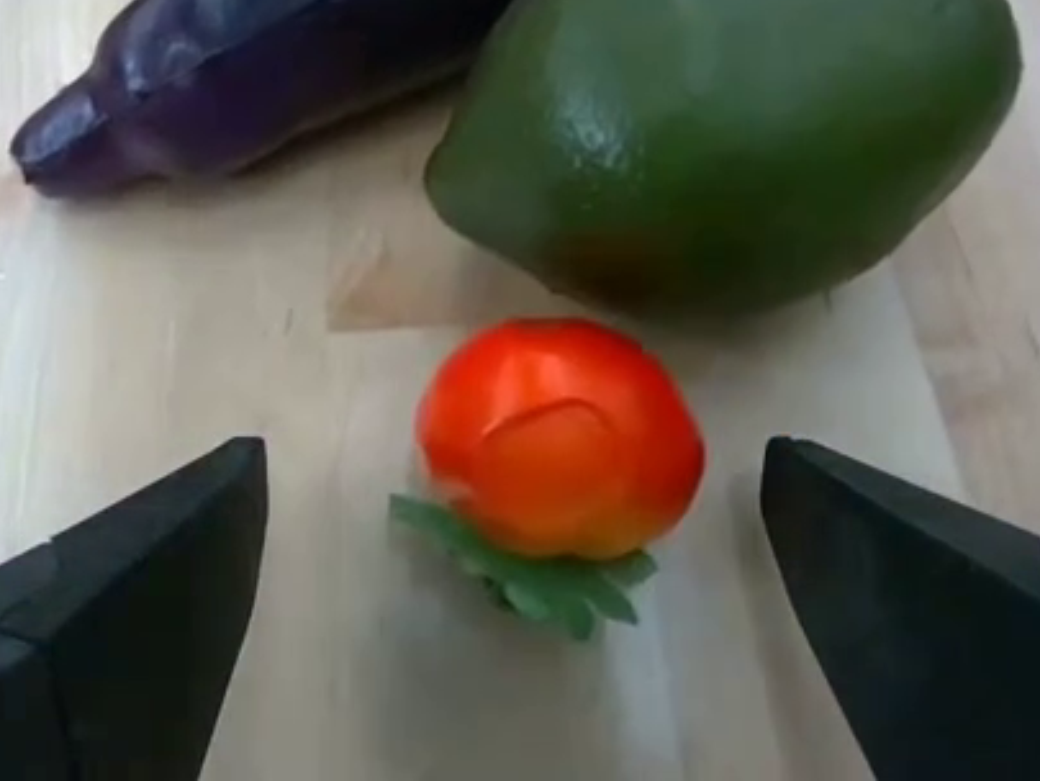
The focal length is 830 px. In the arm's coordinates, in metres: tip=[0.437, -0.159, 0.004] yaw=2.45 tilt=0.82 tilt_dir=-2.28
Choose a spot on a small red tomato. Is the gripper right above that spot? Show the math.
Small red tomato: at (555, 438)
Spot straight below the gripper: (520, 471)
Offset right in the picture ≈ 0.001 m
Offset up in the picture ≈ -0.003 m
Picture right, in the arm's axes = (cos(yaw), sin(yaw)) = (cos(2.45), sin(2.45)) = (-0.770, 0.638)
Picture up, in the arm's axes = (-sin(yaw), cos(yaw)) = (-0.638, -0.770)
Move = offset right * picture right + offset up * picture up = 0.001 * (-0.770, 0.638) + (-0.003) * (-0.638, -0.770) = (0.001, 0.003) m
Target = tip + move = (0.437, -0.159) + (0.001, 0.003) = (0.438, -0.156) m
Distance to move = sqrt(0.001^2 + 0.003^2) = 0.003 m
Lined up (within 0.02 m)? 0.003 < 0.02, so yes
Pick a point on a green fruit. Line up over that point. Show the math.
Green fruit: at (735, 93)
Spot straight below the gripper: (520, 471)
Offset right in the picture ≈ 0.021 m
Offset up in the picture ≈ 0.031 m
Picture right, in the arm's axes = (cos(yaw), sin(yaw)) = (cos(2.45), sin(2.45)) = (-0.770, 0.638)
Picture up, in the arm's axes = (-sin(yaw), cos(yaw)) = (-0.638, -0.770)
Move = offset right * picture right + offset up * picture up = 0.021 * (-0.770, 0.638) + 0.031 * (-0.638, -0.770) = (-0.036, -0.010) m
Target = tip + move = (0.437, -0.159) + (-0.036, -0.010) = (0.401, -0.169) m
Distance to move = sqrt((-0.036)^2 + (-0.010)^2) = 0.037 m
Lined up already (within 0.02 m)? 0.037 >= 0.02, so no
